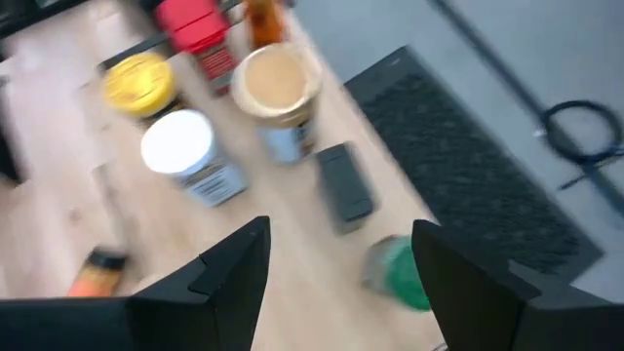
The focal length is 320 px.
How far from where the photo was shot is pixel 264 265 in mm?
94

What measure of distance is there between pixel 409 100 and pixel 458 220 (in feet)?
0.910

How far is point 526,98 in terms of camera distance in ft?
4.285

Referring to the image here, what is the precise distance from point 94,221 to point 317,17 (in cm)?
134.5

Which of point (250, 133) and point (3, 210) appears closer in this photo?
point (250, 133)

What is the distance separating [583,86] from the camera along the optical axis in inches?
51.54

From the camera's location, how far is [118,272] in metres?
0.423

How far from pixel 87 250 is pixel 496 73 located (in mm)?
1529

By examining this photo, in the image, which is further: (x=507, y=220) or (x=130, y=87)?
(x=507, y=220)

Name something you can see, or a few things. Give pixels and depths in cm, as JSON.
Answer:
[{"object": "dark square tin", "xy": [343, 182], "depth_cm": 23.3}, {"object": "white-capped shaker", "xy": [177, 141], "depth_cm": 21.9}, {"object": "tan-lidded jar", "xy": [277, 83], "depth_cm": 22.5}, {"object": "green-lidded jar", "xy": [395, 273], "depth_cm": 18.9}]

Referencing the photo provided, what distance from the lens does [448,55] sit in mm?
1382

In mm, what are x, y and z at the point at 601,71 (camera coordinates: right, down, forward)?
(1212, -446, 1324)

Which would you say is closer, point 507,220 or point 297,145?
point 297,145

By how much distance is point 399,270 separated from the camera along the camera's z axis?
190 mm

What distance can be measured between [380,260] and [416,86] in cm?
58.0

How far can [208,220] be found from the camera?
0.311 m

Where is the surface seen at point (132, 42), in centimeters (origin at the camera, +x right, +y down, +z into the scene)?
(-32.1, -24.0, 55.6)

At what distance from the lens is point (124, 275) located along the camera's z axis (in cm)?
44.2
